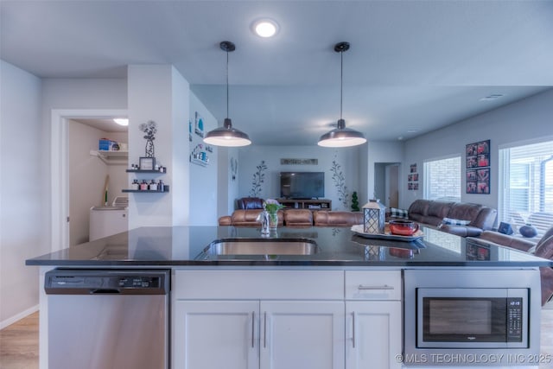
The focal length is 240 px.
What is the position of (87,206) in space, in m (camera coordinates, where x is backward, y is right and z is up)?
(-4.02, -3.22, -0.38)

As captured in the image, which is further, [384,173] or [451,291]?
[384,173]

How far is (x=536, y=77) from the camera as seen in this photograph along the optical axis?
2.40m

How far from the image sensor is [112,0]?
1.46m

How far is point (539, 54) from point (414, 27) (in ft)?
4.24

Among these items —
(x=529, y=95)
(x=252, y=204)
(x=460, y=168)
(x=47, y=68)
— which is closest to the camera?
(x=47, y=68)

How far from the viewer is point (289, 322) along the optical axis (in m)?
1.13

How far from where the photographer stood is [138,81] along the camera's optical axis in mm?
2242

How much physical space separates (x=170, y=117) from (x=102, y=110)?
35.0 inches

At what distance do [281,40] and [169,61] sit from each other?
1082mm

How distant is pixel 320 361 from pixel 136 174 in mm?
2169

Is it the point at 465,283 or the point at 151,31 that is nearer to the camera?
the point at 465,283

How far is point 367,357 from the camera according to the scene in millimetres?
1129

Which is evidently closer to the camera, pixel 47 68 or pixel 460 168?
pixel 47 68

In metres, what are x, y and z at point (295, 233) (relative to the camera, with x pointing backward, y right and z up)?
(-1.76, 0.15, -0.37)

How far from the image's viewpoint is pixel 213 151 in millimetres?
4383

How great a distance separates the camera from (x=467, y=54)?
6.60 ft

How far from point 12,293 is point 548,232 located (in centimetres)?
489

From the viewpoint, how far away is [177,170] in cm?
239

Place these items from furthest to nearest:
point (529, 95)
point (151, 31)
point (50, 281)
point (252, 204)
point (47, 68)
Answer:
point (252, 204), point (529, 95), point (47, 68), point (151, 31), point (50, 281)

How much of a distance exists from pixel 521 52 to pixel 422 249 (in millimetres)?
2023

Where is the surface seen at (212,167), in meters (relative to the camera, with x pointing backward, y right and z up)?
(-4.26, -1.16, 0.31)

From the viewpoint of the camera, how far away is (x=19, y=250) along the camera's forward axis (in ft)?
7.47
